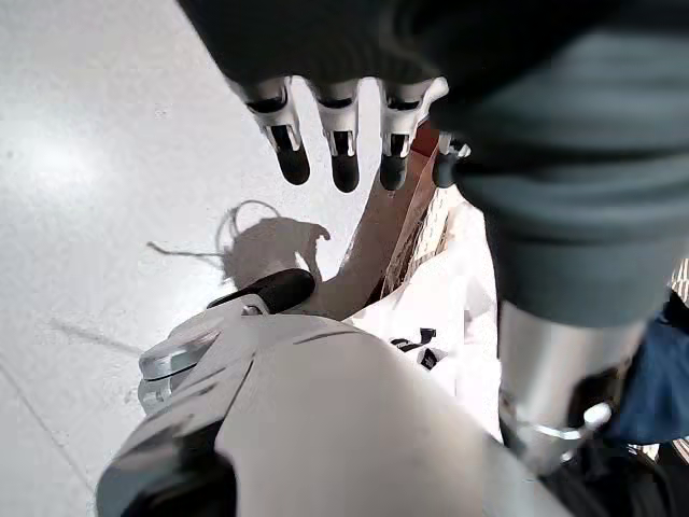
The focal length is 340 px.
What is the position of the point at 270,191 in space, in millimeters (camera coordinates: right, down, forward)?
(-146, -156, 607)

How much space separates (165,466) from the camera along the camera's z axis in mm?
83

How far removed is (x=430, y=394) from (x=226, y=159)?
1.959 feet

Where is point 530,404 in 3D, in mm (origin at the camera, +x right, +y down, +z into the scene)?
(47, 33, 89)

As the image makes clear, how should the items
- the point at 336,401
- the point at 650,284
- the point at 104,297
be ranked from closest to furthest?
the point at 650,284, the point at 336,401, the point at 104,297

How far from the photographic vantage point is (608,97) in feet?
0.145

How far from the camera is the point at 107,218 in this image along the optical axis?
0.528 m

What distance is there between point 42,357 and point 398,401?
0.619 m

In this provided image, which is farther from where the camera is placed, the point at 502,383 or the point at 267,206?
the point at 267,206

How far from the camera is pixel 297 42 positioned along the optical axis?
2.58 inches

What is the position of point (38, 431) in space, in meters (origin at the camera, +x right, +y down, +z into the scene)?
(-0.453, 0.222, 0.483)

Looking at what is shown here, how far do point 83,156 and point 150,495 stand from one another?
0.622 m

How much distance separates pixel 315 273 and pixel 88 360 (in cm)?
37.3

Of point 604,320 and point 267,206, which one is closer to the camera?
point 604,320

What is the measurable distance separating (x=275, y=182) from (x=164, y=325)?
306 millimetres

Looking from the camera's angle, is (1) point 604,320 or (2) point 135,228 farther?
(2) point 135,228

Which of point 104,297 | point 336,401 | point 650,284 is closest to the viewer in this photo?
point 650,284

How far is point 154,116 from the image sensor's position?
0.554m

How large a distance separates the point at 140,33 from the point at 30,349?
20.67 inches

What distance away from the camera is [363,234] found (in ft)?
2.162

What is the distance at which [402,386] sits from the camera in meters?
0.095

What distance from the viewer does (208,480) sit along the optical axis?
0.259 ft

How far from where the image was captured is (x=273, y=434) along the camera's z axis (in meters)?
0.085
